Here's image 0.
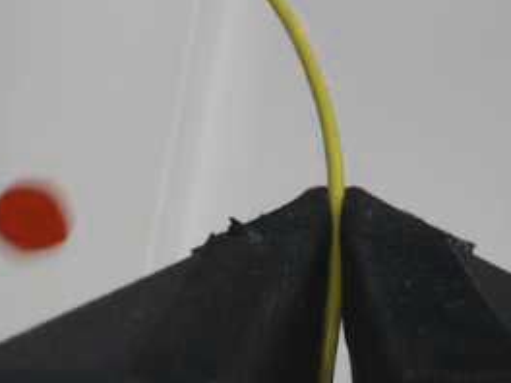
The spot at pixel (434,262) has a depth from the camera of 11.7 centimeters.
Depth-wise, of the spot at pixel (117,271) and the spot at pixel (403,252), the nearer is the spot at pixel (403,252).
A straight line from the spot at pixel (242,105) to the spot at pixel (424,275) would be 17.8 centimeters long.
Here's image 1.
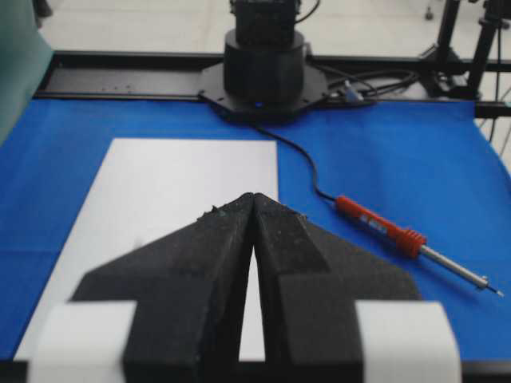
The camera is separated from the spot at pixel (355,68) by 87.0 centimeters.
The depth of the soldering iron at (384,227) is 49.9 centimeters.
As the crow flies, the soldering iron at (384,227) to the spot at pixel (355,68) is 44.7 centimeters.
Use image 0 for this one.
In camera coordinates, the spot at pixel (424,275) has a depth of 11.1 centimeters.
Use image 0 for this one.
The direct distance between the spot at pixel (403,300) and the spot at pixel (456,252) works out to 2.0 centimeters.
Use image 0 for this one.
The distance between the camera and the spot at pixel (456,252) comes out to 12.1 centimeters.
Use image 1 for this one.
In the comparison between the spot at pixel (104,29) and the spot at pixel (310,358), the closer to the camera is the spot at pixel (310,358).
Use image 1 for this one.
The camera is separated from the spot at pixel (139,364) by 6.1 centimeters.
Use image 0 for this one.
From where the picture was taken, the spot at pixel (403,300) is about 10.3 centimeters away.
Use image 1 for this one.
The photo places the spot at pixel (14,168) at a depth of 61.6 centimeters.
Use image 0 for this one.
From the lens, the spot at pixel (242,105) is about 28.6 centimeters away.
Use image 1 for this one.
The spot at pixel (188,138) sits 68.0 centimeters from the camera.
